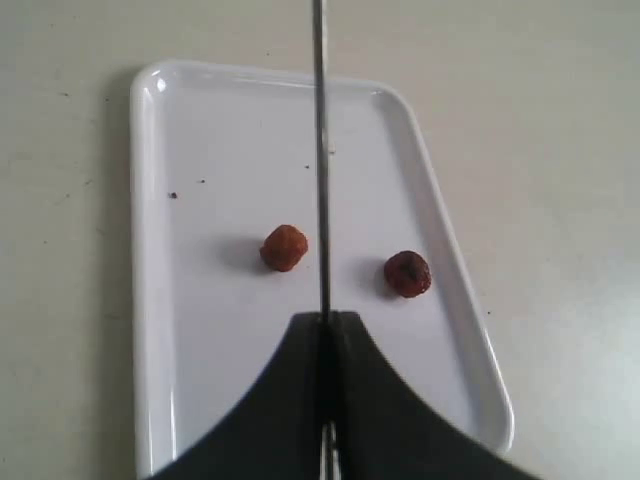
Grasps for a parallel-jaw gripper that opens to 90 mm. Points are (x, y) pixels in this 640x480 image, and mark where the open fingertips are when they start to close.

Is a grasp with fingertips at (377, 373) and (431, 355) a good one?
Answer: No

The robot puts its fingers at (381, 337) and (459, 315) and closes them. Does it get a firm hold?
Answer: No

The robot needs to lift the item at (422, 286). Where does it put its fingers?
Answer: [[369, 293], [432, 267]]

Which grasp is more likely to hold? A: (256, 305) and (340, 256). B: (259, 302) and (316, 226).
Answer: B

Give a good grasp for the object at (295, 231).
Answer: [[251, 229], [309, 280]]

